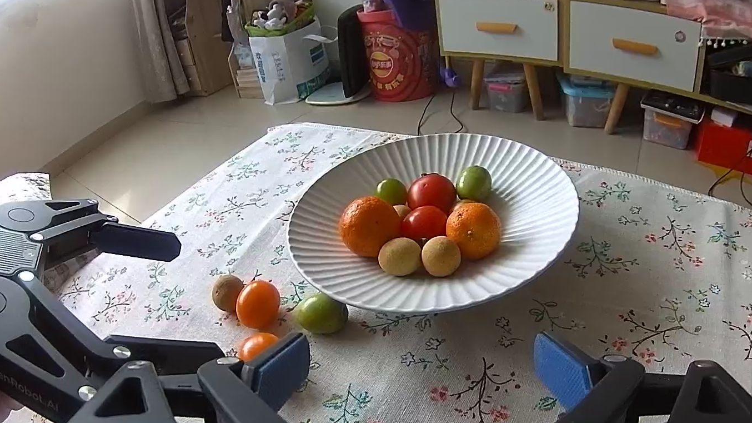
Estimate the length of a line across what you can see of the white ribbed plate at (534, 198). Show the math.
True size: about 19.7 cm
Opposite edges: (287, 240), (578, 206)
Apparent size = sqrt((578 - 287)^2 + (240 - 206)^2) = 293 px
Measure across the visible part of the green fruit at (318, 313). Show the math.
True size: about 3.2 cm
Opposite edges: (299, 303), (342, 326)
Apparent size = sqrt((342 - 299)^2 + (326 - 303)^2) = 49 px
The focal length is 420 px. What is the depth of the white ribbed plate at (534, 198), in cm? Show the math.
Depth = focal length * true size / apparent size = 420 * 19.7 / 293 = 28.2 cm
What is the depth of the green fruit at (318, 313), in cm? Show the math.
Depth = focal length * true size / apparent size = 420 * 3.2 / 49 = 27.4 cm
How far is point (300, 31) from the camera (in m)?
1.41
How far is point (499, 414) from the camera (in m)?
0.21
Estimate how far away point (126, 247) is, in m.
0.20
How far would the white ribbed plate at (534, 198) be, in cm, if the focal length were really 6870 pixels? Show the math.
Depth = focal length * true size / apparent size = 6870 * 19.7 / 293 = 461.9 cm
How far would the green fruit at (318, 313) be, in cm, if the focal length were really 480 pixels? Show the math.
Depth = focal length * true size / apparent size = 480 * 3.2 / 49 = 31.3 cm
